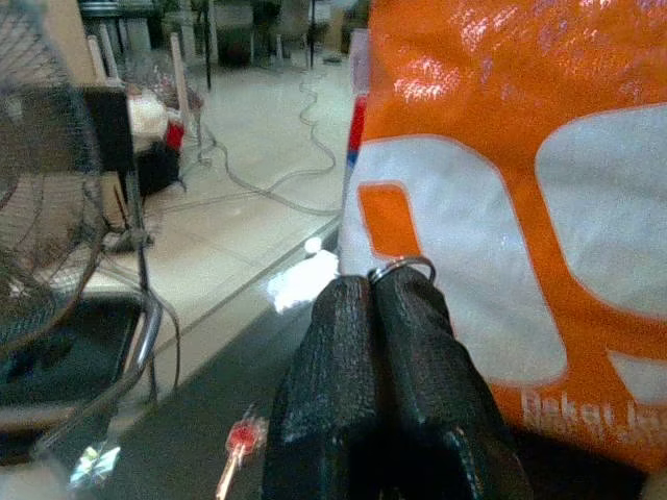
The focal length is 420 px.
I want the depth gap: how far behind pixel (400,324) is pixel (50,316)?
A. 17.1 centimetres
B. 37.7 centimetres
C. 7.8 centimetres
Answer:
B
How far would I have to move to get from pixel (550,332) to pixel (371,165) in a straight line?
A. 23.8 centimetres
B. 15.5 centimetres
Answer:
B
Distance of pixel (371,165) from the lens?
A. 29.5 centimetres
B. 49.9 centimetres
C. 84.3 centimetres
Answer:
A
How far is pixel (466,134) from where the picture was taken?
A. 2.4 centimetres
B. 11.1 centimetres
C. 5.2 centimetres
D. 23.7 centimetres
Answer:
D
How far does the camera sit from pixel (550,332)?
A. 13.2 centimetres
B. 24.9 centimetres
Answer:
B
pixel (330,320) vs pixel (584,29), which is further away
A. pixel (584,29)
B. pixel (330,320)
Answer:
A
In three-dimensional space, how far apart are pixel (400,324) and pixel (330,320)?
A. 1.2 centimetres
B. 2.4 centimetres
Answer:
A
